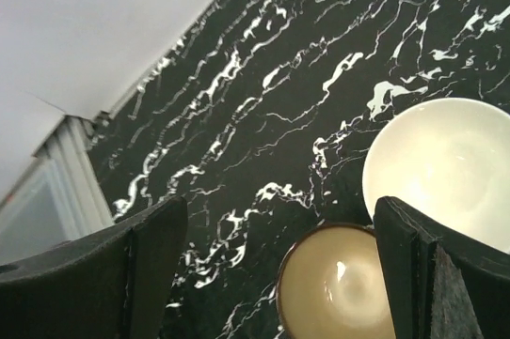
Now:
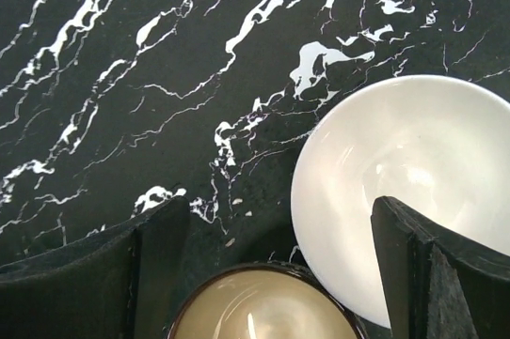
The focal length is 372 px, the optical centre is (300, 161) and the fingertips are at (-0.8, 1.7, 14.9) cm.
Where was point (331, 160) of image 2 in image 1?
[390, 162]
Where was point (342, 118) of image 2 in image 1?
[395, 132]
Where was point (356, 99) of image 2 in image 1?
[404, 115]
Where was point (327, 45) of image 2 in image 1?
[394, 83]
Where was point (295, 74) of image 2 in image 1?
[371, 104]
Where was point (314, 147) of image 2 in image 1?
[376, 153]
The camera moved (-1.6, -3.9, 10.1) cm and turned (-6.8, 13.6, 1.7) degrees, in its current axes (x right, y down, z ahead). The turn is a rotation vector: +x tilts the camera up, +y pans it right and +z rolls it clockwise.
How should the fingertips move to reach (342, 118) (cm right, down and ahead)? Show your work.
Same point in image 1: (395, 132)
Lens distortion: small
Without the rotation = (395, 132) rotated by (6.8, -13.6, -1.7) degrees = (304, 87)
Disparity in x = 304 − 342 = -38 px
Pixels from centre = 304 − 300 = 4 px
Depth = (focal length × move right − pixels from centre × move ahead) / disparity = (372 × (-1.6) − 4 × 10.1) / (-38) = (-595.2 − 40.4) / (-38) = -635.6 / (-38) = 16.7 cm
Right of the camera = (x − centre x) × depth / focal length = (342 − 300) × 16.7 / 372 = 1.9 cm
Down from the camera = (y − centre y) × depth / focal length = (118 − 161) × 16.7 / 372 = -1.9 cm
Offset = (right, down, depth) − fingertips = (1.9, -1.9, 16.7) − (-0.8, 1.7, 14.9) = (2.7, -3.6, 1.8) cm
Is that point where the fingertips would close? no
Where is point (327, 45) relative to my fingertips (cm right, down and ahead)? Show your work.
Same point in image 1: (394, 83)
Lens distortion: small
Without the rotation = (394, 83) rotated by (6.8, -13.6, -1.7) degrees = (302, 37)
Disparity in x = 302 − 327 = -25 px
Pixels from centre = 302 − 300 = 2 px
Depth = (focal length × move right − pixels from centre × move ahead) / disparity = (372 × (-1.6) − 2 × 10.1) / (-25) = (-595.2 − 20.2) / (-25) = -615.4 / (-25) = 24.6 cm
Right of the camera = (x − centre x) × depth / focal length = (327 − 300) × 24.6 / 372 = 1.8 cm
Down from the camera = (y − centre y) × depth / focal length = (45 − 161) × 24.6 / 372 = -7.7 cm
Offset = (right, down, depth) − fingertips = (1.8, -7.7, 24.6) − (-0.8, 1.7, 14.9) = (2.6, -9.4, 9.7) cm
Is that point where the fingertips would close? no
